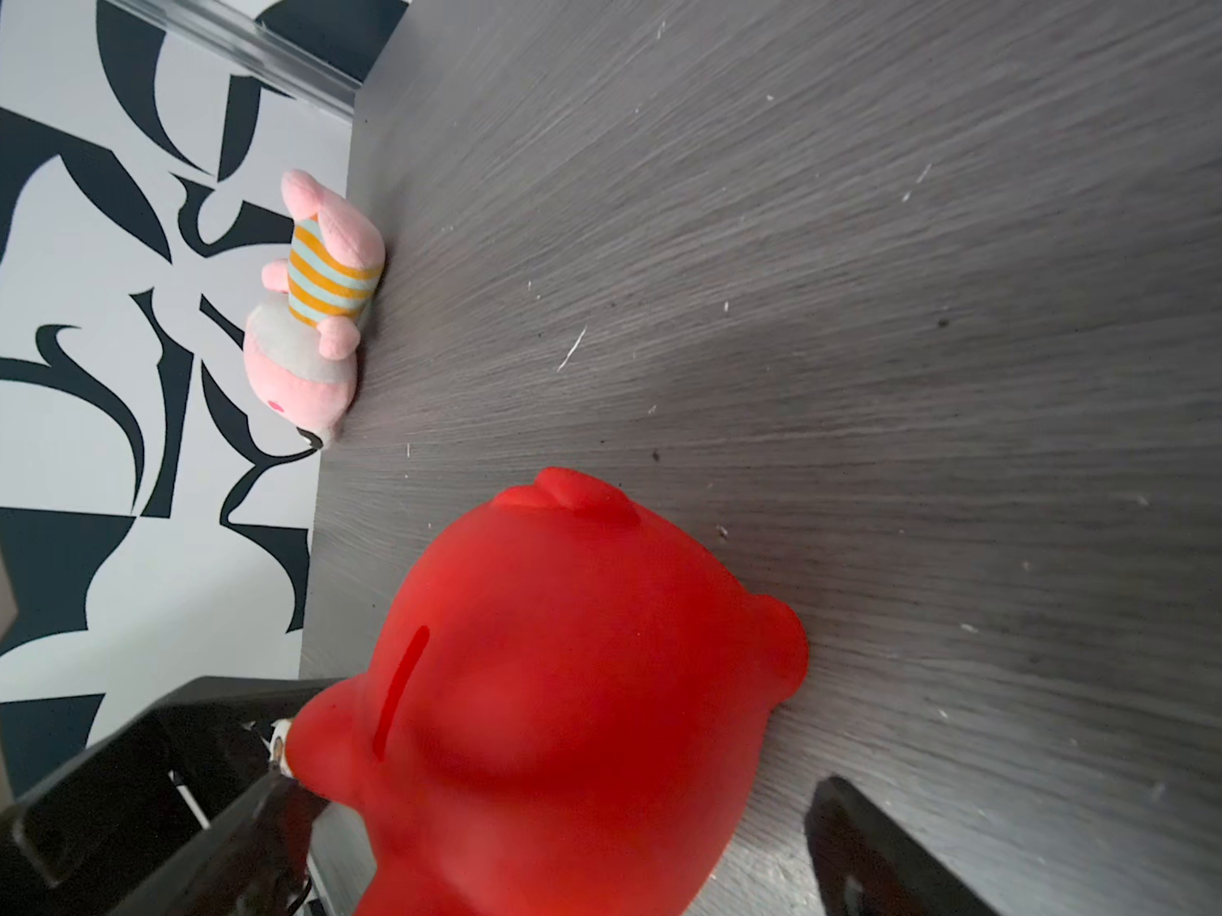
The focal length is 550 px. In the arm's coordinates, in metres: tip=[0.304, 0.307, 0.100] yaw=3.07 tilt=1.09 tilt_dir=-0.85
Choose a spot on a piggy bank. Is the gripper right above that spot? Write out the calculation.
Piggy bank: pixel (536, 747)
Spot straight below the gripper: (639, 786)
Error right in the picture ~ -0.010 m
Error up in the picture ~ 0.007 m
Picture right, in the arm's axes = (cos(yaw), sin(yaw)) = (cos(3.07), sin(3.07)) = (-0.997, 0.072)
Picture up, in the arm's axes = (-sin(yaw), cos(yaw)) = (-0.072, -0.997)
Move = error right * picture right + error up * picture up = -0.010 * (-0.997, 0.072) + 0.007 * (-0.072, -0.997) = (0.009, -0.008) m
Goal = tip + move = (0.304, 0.307) + (0.009, -0.008) = (0.313, 0.299) m
Distance to move = sqrt(0.009**2 + (-0.008)**2) = 0.012 m
Lined up (within 0.02 m)? 0.012 < 0.02, so yes
